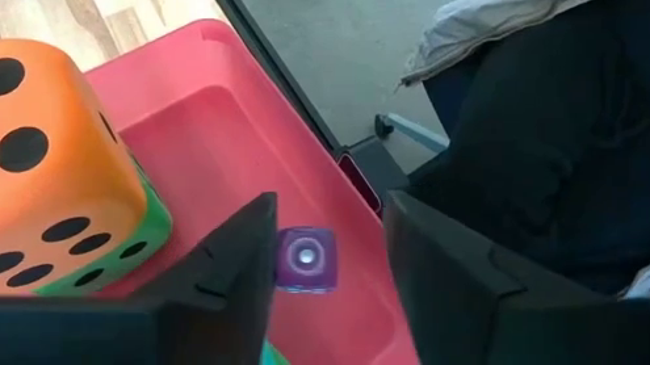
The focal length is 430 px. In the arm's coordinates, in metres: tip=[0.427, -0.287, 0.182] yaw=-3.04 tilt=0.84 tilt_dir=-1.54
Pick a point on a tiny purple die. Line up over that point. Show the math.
Tiny purple die: pixel (307, 254)
Where the gripper would land: (290, 297)
Offset right in the image ≈ -0.008 m (as if seen from straight overhead; perspective puts the point's pixel right of the landing spot)
Offset up in the image ≈ -0.014 m (as if seen from straight overhead; perspective puts the point's pixel above the landing spot)
Image right, in the arm's axes = (cos(yaw), sin(yaw)) = (cos(-3.04), sin(-3.04)) = (-0.995, -0.101)
Image up, in the arm's axes = (-sin(yaw), cos(yaw)) = (0.101, -0.995)
Move = offset right * image right + offset up * image up = -0.008 * (-0.995, -0.101) + (-0.014) * (0.101, -0.995) = (0.007, 0.015) m
New position = tip + move = (0.427, -0.287) + (0.007, 0.015) = (0.434, -0.272) m
Length of the move = sqrt(0.007^2 + 0.015^2) = 0.017 m
Lined up to begin with (within 0.02 m)? 0.017 < 0.02, so yes
